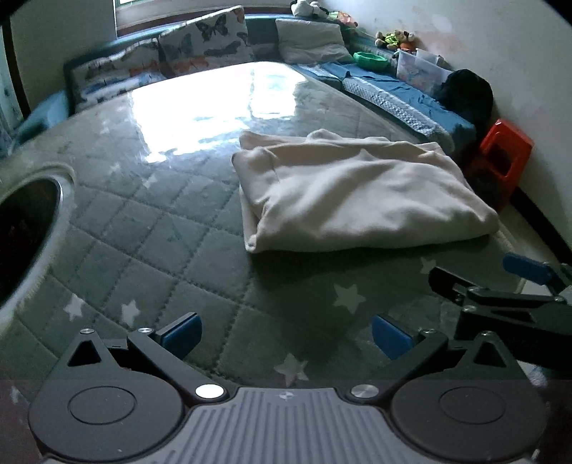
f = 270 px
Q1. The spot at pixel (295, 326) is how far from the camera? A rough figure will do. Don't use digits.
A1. eighteen centimetres

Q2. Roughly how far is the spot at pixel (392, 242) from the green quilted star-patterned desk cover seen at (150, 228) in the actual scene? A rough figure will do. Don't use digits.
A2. twenty-one centimetres

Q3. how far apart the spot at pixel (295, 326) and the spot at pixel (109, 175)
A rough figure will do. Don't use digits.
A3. twenty-eight centimetres

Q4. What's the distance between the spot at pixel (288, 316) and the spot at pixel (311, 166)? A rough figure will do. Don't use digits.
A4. fifteen centimetres

